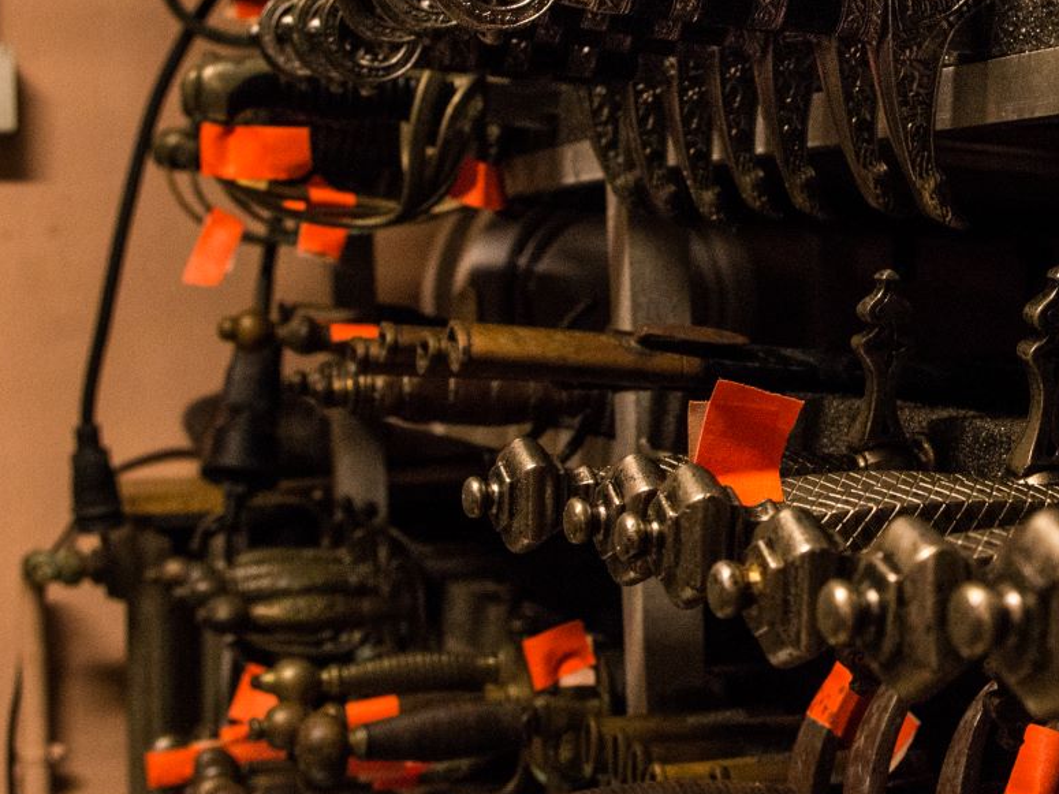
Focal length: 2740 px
For the orange tape tag at <746, 440>, the width is 0.027 meters.
By my estimate, the engraved metal decoration at <921, 3> is 0.811 meters from the camera.
